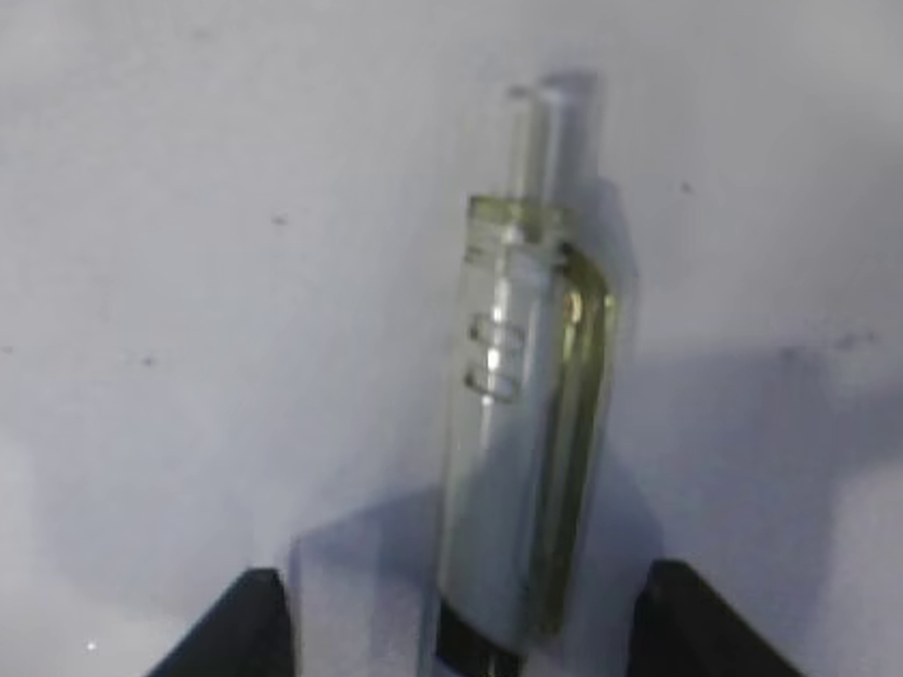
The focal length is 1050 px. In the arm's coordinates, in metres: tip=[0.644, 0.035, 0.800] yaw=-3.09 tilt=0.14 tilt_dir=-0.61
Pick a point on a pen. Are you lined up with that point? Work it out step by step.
Pen: at (504, 546)
Spot straight below the gripper: (454, 594)
Gap right in the image ~ 0.007 m
Gap up in the image ~ 0.010 m
Image right, in the arm's axes = (cos(yaw), sin(yaw)) = (cos(-3.09), sin(-3.09)) = (-0.999, -0.052)
Image up, in the arm's axes = (-sin(yaw), cos(yaw)) = (0.052, -0.999)
Move = gap right * image right + gap up * image up = 0.007 * (-0.999, -0.052) + 0.010 * (0.052, -0.999) = (-0.006, -0.010) m
New position = tip + move = (0.644, 0.035) + (-0.006, -0.010) = (0.638, 0.025) m
Distance to move = sqrt((-0.006)**2 + (-0.010)**2) = 0.012 m
Lined up (within 0.02 m)? 0.012 < 0.02, so yes
